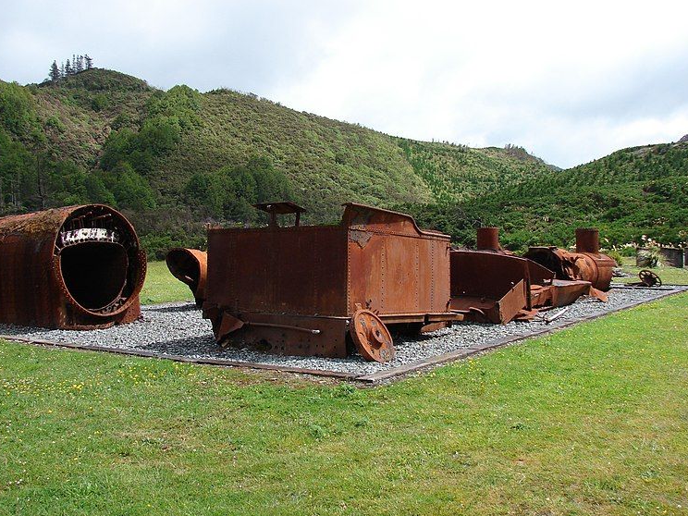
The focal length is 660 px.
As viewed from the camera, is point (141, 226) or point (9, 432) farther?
point (141, 226)

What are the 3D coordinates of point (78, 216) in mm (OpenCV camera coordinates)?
(-5150, -797, 12713)

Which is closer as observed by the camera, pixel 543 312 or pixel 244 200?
pixel 543 312

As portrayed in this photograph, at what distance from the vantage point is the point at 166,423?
5.53 m

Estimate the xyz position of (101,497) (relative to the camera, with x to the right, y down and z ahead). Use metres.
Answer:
(-1.44, 1.42, 3.88)

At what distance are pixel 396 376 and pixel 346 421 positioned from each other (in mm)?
1864

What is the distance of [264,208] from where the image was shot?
390 inches

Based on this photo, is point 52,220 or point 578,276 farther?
point 578,276

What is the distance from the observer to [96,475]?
425 centimetres

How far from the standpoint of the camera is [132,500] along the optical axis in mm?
3853

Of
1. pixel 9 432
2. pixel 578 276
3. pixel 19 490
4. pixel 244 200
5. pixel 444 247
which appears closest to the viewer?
pixel 19 490

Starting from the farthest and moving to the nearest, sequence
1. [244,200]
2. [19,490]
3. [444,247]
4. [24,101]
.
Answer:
[24,101] > [244,200] > [444,247] > [19,490]

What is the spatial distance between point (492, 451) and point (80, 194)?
47.7 m

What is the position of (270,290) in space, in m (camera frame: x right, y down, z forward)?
(-1.05, 0.47, 9.34)

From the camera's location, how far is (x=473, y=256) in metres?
14.4

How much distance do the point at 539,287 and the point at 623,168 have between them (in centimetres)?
4928

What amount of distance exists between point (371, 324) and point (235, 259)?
8.00 ft

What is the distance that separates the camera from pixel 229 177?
54738 millimetres

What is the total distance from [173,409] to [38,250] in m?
7.59

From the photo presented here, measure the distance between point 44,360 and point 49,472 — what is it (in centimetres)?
472

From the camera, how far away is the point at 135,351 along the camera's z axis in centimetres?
917

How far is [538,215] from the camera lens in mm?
43508

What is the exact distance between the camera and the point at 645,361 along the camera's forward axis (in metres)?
8.19
